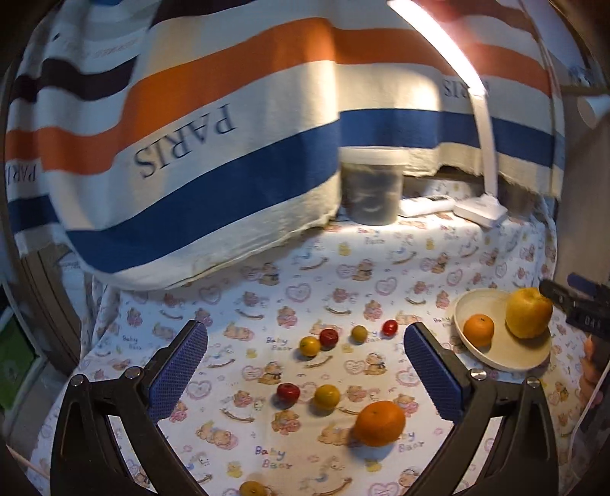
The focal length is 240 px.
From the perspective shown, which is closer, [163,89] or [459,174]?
[163,89]

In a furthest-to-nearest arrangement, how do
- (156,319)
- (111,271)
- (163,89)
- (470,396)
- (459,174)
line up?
(459,174)
(156,319)
(111,271)
(163,89)
(470,396)

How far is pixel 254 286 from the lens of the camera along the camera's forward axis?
327 mm

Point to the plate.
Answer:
(507, 361)

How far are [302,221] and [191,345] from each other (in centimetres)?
19.8

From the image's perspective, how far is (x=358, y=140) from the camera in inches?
12.88

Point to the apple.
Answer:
[528, 313]

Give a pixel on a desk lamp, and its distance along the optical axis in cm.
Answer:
[480,208], 31.1 cm

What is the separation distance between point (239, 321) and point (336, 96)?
340 mm

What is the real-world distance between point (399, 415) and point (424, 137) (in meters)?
0.369

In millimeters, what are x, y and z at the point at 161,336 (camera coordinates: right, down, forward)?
(-235, 135, 320)

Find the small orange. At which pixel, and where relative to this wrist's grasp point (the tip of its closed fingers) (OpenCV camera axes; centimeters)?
(479,330), offset (23.8, 6.8, 10.9)

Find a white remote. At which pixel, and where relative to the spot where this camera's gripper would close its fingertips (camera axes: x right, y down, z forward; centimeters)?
[425,204], offset (20.3, -11.8, 21.6)

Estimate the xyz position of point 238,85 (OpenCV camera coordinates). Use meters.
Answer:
(-0.070, -0.184, 0.199)

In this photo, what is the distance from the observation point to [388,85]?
0.884 feet

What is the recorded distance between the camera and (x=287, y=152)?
0.231 m

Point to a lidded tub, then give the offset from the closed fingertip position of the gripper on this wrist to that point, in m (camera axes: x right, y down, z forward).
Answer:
(372, 187), offset (0.091, -0.124, 0.163)

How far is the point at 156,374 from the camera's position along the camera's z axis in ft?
0.207

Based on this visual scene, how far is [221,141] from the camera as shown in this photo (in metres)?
0.221

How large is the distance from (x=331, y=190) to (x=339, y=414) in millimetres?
257

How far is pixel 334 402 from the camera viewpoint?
207mm

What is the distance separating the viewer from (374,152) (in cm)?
26.0

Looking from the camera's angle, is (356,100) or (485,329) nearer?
(485,329)
